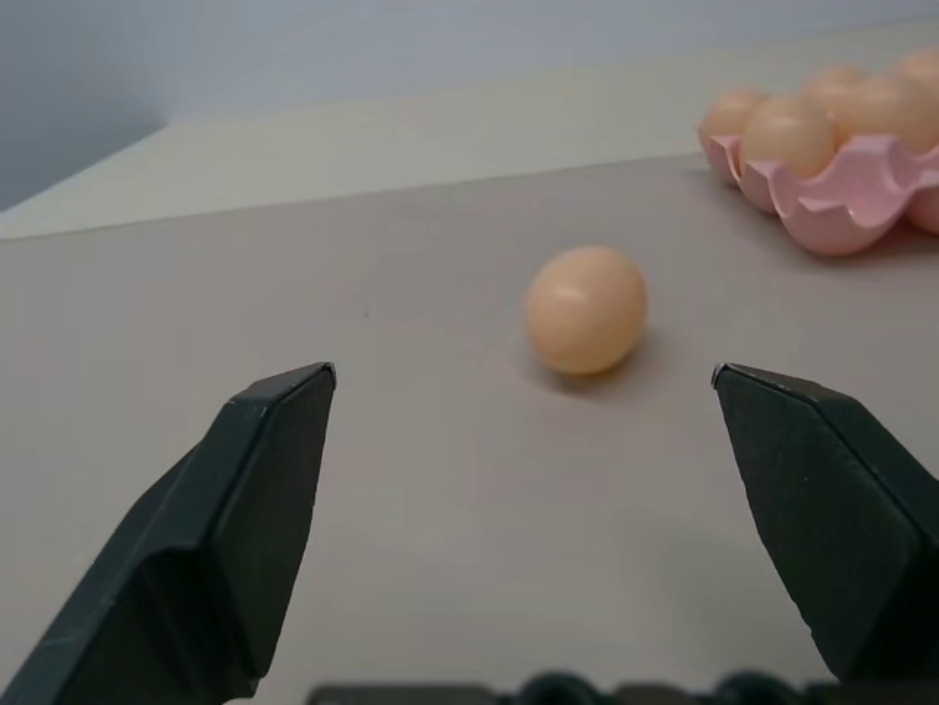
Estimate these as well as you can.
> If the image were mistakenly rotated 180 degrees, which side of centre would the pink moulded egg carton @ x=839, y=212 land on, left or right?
left
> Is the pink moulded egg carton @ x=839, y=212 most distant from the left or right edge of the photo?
left
